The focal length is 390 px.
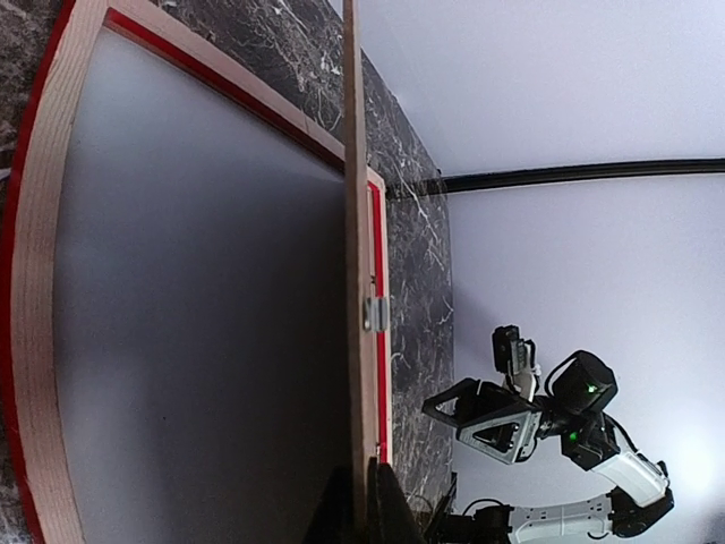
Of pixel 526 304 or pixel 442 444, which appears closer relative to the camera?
pixel 442 444

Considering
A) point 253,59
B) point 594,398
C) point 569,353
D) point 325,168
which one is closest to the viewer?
point 253,59

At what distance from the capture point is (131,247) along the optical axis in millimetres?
149

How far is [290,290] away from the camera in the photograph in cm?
26.3

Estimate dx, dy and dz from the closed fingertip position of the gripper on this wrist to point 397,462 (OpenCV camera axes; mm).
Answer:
(53, 181, 350)

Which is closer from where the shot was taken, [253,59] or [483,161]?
[253,59]

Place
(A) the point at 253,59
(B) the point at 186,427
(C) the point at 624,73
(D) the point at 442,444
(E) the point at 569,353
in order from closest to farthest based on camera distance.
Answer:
(B) the point at 186,427
(A) the point at 253,59
(C) the point at 624,73
(D) the point at 442,444
(E) the point at 569,353

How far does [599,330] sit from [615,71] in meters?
0.57

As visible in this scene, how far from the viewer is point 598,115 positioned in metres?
0.59

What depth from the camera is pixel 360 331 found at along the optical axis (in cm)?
8.6

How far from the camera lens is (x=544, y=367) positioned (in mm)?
815

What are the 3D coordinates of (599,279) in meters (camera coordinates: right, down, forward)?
(0.583, 0.014, 0.791)

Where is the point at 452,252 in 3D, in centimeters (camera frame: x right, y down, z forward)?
(24.5, -5.2, 93.2)

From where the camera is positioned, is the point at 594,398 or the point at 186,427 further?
the point at 594,398

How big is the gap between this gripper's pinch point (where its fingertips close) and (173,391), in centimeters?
11.1

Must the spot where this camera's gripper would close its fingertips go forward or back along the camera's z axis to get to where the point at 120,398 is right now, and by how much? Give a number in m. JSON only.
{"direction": "forward", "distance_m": 0.043}

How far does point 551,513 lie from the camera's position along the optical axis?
0.54 meters

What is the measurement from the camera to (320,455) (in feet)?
0.91

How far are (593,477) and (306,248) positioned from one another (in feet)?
2.99

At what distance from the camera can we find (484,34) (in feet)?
1.41

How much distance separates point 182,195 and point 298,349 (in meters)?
0.14

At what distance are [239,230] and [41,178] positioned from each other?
121 millimetres

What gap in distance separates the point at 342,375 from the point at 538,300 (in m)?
0.69

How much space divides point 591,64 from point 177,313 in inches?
24.78

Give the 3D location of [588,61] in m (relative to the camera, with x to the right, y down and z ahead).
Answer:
(0.357, -0.320, 0.453)

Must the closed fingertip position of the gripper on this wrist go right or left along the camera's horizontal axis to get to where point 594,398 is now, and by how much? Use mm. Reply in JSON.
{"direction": "right", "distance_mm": 287}

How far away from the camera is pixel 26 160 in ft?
0.33
